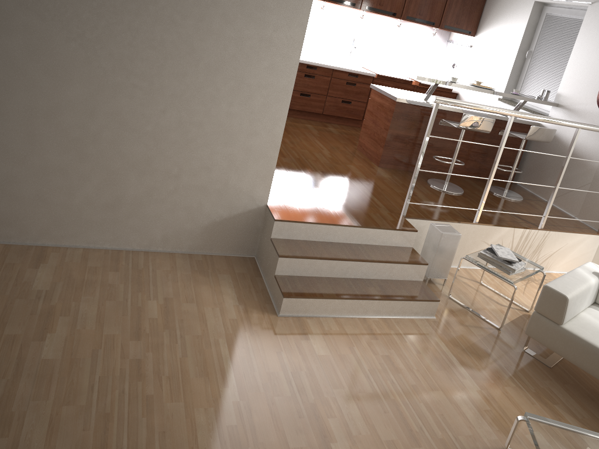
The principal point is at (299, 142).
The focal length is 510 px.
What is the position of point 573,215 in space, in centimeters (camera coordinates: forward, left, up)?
(544, -291, -77)

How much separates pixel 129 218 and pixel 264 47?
1541 millimetres

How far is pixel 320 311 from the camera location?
3.44m

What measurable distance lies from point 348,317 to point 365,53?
4.89 m

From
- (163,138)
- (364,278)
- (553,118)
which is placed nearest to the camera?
(163,138)

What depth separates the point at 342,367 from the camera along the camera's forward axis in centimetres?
301

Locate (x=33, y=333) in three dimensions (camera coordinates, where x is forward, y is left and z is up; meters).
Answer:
(2.72, 1.41, -1.01)

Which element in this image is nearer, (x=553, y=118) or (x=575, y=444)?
(x=575, y=444)

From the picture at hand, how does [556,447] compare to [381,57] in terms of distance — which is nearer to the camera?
[556,447]

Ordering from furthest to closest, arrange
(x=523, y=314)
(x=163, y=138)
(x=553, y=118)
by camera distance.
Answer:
(x=553, y=118)
(x=523, y=314)
(x=163, y=138)

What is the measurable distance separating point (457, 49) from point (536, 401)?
558cm

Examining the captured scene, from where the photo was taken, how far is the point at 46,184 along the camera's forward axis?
11.2ft

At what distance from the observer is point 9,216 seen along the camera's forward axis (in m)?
3.40

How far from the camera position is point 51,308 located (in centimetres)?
294

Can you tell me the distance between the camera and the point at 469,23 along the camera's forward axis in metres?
7.27

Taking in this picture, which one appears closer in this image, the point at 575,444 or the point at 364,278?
the point at 575,444

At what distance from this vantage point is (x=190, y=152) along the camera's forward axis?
3613 mm

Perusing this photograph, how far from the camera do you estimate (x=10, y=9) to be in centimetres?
302

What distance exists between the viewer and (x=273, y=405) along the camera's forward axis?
261 centimetres

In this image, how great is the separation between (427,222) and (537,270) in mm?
913

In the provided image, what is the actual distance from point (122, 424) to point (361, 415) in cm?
119

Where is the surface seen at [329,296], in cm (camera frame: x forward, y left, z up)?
(343, -20, -103)

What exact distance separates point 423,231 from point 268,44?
7.02 ft
